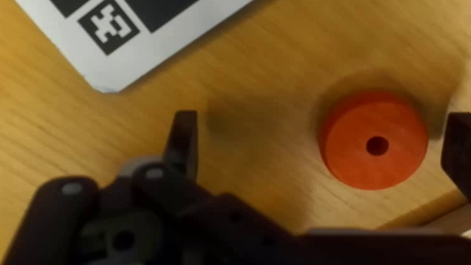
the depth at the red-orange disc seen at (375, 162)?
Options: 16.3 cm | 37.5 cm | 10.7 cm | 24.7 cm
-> 16.3 cm
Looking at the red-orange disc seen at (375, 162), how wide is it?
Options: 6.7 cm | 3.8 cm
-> 3.8 cm
